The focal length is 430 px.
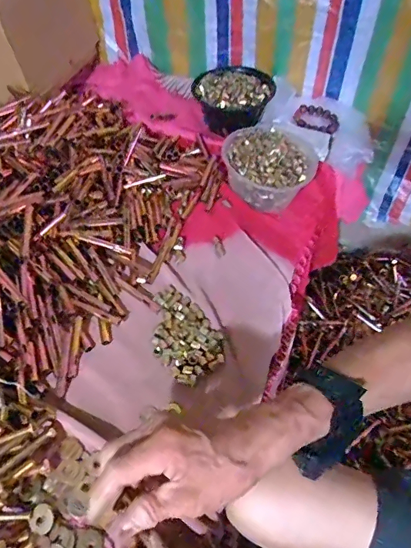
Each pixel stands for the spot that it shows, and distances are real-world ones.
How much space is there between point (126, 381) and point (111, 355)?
0.043 metres

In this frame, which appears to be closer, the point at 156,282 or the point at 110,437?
the point at 110,437

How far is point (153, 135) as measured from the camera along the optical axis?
87.3cm

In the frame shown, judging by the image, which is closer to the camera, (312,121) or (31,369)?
(31,369)

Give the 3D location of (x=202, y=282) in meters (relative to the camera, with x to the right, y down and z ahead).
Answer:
(-0.004, 0.012, 0.658)

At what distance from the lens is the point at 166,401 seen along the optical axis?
54.2 centimetres

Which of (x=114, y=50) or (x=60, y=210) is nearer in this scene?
(x=60, y=210)

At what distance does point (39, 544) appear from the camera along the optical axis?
42.9 cm

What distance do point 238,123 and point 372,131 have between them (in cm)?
36.2

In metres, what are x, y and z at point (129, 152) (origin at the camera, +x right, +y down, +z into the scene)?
(-0.135, -0.215, 0.771)

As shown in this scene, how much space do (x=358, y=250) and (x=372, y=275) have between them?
141mm

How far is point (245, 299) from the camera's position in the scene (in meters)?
0.638

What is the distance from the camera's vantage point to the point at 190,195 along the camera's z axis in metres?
0.776

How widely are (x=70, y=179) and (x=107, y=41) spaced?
536mm

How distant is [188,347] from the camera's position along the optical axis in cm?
58.1

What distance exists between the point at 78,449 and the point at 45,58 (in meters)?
0.797

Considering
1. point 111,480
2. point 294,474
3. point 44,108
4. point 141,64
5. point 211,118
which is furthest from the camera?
point 141,64

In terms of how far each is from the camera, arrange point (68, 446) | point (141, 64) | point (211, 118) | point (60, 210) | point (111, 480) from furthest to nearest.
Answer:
point (141, 64)
point (211, 118)
point (60, 210)
point (68, 446)
point (111, 480)

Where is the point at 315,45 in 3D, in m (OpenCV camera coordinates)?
(0.226, -0.466, 0.887)

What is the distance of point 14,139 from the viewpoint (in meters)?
0.723

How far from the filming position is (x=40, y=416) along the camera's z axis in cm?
51.2

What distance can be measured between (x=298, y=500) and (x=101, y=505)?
0.204 m

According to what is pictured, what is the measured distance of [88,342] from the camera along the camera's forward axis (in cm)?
58.9
